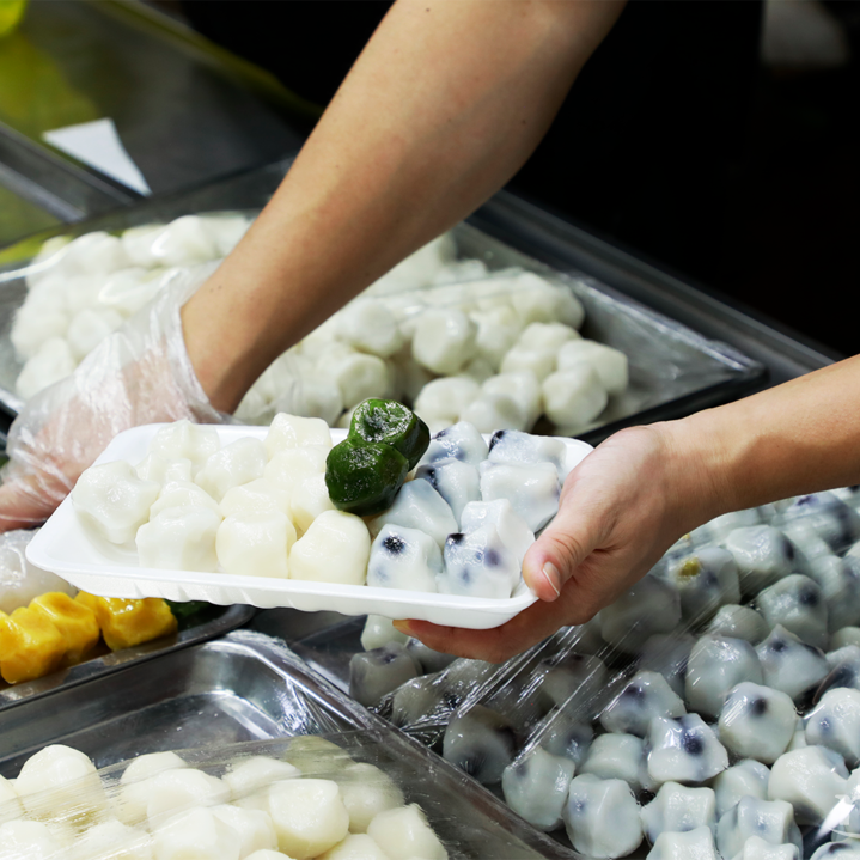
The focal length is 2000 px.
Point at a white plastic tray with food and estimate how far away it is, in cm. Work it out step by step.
Position in the image: (316, 516)
Endpoints: (41, 530), (555, 511)
Apparent span = √((555 − 41)² + (530 − 511)²) = 514 px
Physical span ≈ 19.3 cm
Distance from the camera = focal length × physical span / apparent span = 2000 × 19.3 / 514 = 75.1 cm
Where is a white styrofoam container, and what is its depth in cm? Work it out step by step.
Position in the image: (236, 590)
Endpoints: (34, 538), (535, 598)
Apparent span = √((535 − 34)² + (598 − 538)²) = 505 px
Physical span ≈ 18.6 cm
Distance from the camera = focal length × physical span / apparent span = 2000 × 18.6 / 505 = 73.7 cm
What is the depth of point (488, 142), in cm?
94.2
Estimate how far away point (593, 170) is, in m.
1.331
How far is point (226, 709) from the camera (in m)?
0.862
